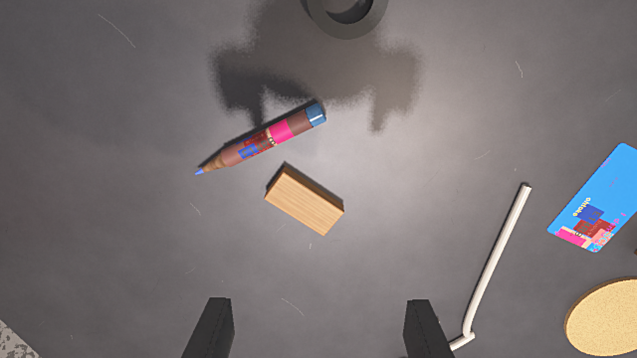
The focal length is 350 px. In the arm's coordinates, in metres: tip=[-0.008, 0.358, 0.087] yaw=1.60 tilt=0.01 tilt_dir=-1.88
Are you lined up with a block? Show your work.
Block: pixel (304, 201)
Going straight down, the gripper lands at: (321, 180)
Offset right in the image ≈ -0.013 m
Offset up in the image ≈ -0.012 m
Image right, in the arm's axes = (cos(yaw), sin(yaw)) = (cos(1.60), sin(1.60)) = (-0.029, 1.000)
Image up, in the arm's axes = (-sin(yaw), cos(yaw)) = (-1.000, -0.029)
Move = offset right × image right + offset up × image up = -0.013 × (-0.029, 1.000) + (-0.012) × (-1.000, -0.029) = (0.012, -0.013) m
Goal = tip + move = (-0.008, 0.358) + (0.012, -0.013) = (0.004, 0.345) m
Length of the move = √(0.012² + (-0.013)²) = 0.018 m
Lined up (within 0.02 m)? 0.018 < 0.02, so yes
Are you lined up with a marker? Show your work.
Marker: pixel (267, 138)
Going straight down, the gripper lands at: (321, 180)
Offset right in the image ≈ -0.039 m
Offset up in the image ≈ 0.038 m
Image right, in the arm's axes = (cos(yaw), sin(yaw)) = (cos(1.60), sin(1.60)) = (-0.029, 1.000)
Image up, in the arm's axes = (-sin(yaw), cos(yaw)) = (-1.000, -0.029)
Move = offset right × image right + offset up × image up = -0.039 × (-0.029, 1.000) + 0.038 × (-1.000, -0.029) = (-0.037, -0.040) m
Goal = tip + move = (-0.008, 0.358) + (-0.037, -0.040) = (-0.045, 0.318) m
Length of the move = √((-0.037)² + (-0.040)²) = 0.054 m
Lined up (within 0.02 m)? 0.054 ≥ 0.02, so no
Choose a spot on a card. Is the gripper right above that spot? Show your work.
Card: pixel (601, 202)
Going straight down, the gripper lands at: (321, 180)
Offset right in the image ≈ 0.227 m
Offset up in the image ≈ -0.017 m
Image right, in the arm's axes = (cos(yaw), sin(yaw)) = (cos(1.60), sin(1.60)) = (-0.029, 1.000)
Image up, in the arm's axes = (-sin(yaw), cos(yaw)) = (-1.000, -0.029)
Move = offset right × image right + offset up × image up = 0.227 × (-0.029, 1.000) + (-0.017) × (-1.000, -0.029) = (0.010, 0.227) m
Goal = tip + move = (-0.008, 0.358) + (0.010, 0.227) = (0.002, 0.585) m
Length of the move = √(0.010² + 0.227²) = 0.227 m
Lined up (within 0.02 m)? 0.227 ≥ 0.02, so no
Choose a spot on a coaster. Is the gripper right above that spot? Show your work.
Coaster: pixel (604, 318)
Going straight down, the gripper lands at: (321, 180)
Offset right in the image ≈ 0.266 m
Offset up in the image ≈ -0.138 m
Image right, in the arm's axes = (cos(yaw), sin(yaw)) = (cos(1.60), sin(1.60)) = (-0.029, 1.000)
Image up, in the arm's axes = (-sin(yaw), cos(yaw)) = (-1.000, -0.029)
Move = offset right × image right + offset up × image up = 0.266 × (-0.029, 1.000) + (-0.138) × (-1.000, -0.029) = (0.130, 0.270) m
Goal = tip + move = (-0.008, 0.358) + (0.130, 0.270) = (0.122, 0.628) m
Length of the move = √(0.130² + 0.270²) = 0.300 m
Lined up (within 0.02 m)? 0.300 ≥ 0.02, so no
